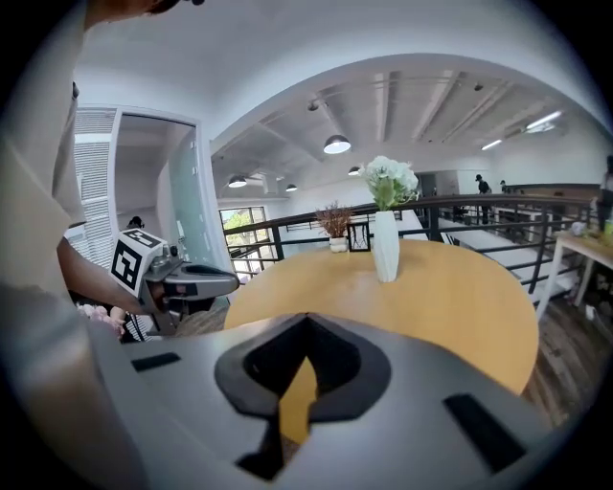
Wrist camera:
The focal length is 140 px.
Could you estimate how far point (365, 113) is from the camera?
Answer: Its depth is about 9.5ft.
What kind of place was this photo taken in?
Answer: It was taken indoors on an upper level with a dark railing, overlooking a bright, open space with white walls.
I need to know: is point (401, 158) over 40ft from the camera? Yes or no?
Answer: no
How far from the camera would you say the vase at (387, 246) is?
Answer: Around 1.2ft.
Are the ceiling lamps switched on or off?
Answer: Switched on
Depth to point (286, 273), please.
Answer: About 1.9ft from the camera.
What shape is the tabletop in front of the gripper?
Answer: Round
